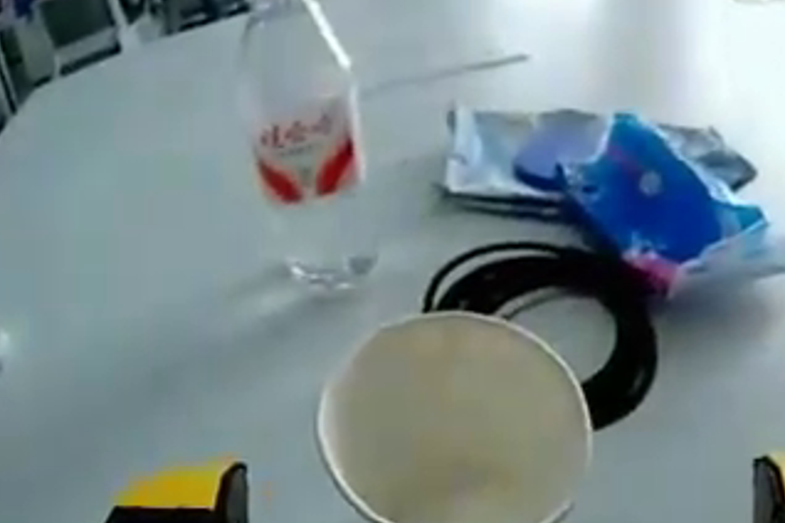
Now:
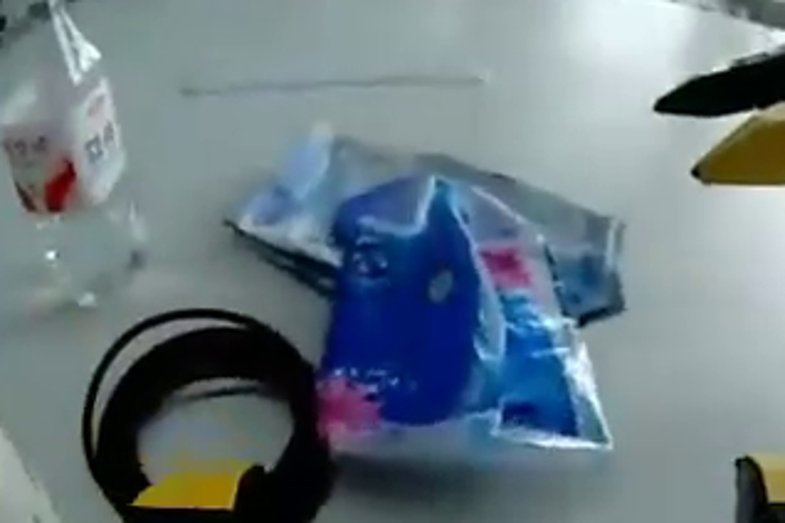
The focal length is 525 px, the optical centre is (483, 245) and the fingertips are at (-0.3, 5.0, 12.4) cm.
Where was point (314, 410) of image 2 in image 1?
[636, 278]
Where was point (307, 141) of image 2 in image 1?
[457, 119]
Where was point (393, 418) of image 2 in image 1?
[685, 260]
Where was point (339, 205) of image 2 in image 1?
[512, 159]
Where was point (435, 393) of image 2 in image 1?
[695, 240]
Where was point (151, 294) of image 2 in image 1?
[400, 262]
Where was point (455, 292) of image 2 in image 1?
[666, 181]
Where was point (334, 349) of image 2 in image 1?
[612, 238]
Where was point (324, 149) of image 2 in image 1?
[471, 123]
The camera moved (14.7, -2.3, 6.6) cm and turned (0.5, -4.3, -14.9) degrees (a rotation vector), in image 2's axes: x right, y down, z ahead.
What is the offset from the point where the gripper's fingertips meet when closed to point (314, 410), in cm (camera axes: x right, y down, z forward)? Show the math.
Match in image 1: (636, 278)
Lens distortion: significant, but it mostly cancels in the depth
Without the rotation = (636, 278) rotated by (-0.5, 4.3, 14.9) degrees = (665, 328)
Parallax in x = 665 - 314 = 351 px
Pixels from centre = 665 - 483 = 182 px
Depth = (focal length · move right - pixels from centre · move ahead) / parallax = (525 · 14.7 - 182 · 6.6) / 351 = (7717.5 - 1201.2) / 351 = 6516.3 / 351 = 18.6 cm
Right of the camera ≈ -6.4 cm
Down from the camera ≈ 6.3 cm
Offset = (right, down, depth) - fingertips = (-6.4, 6.3, 18.6) - (-0.3, 5.0, 12.4) = (-6.1, 1.3, 6.2) cm
Between the fingers? no
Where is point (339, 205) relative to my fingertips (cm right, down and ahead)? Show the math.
Match in image 1: (512, 159)
Lens distortion: small
Without the rotation = (512, 159) rotated by (-0.5, 4.3, 14.9) degrees = (572, 178)
Parallax in x = 572 - 339 = 233 px
Pixels from centre = 572 - 483 = 89 px
Depth = (focal length · move right - pixels from centre · move ahead) / parallax = (525 · 14.7 - 89 · 6.6) / 233 = (7717.5 - 587.4) / 233 = 7130.1 / 233 = 30.6 cm
Right of the camera ≈ -8.6 cm
Down from the camera ≈ -2.3 cm
Offset = (right, down, depth) - fingertips = (-8.6, -2.3, 30.6) - (-0.3, 5.0, 12.4) = (-8.3, -7.3, 18.2) cm
Between the fingers? no
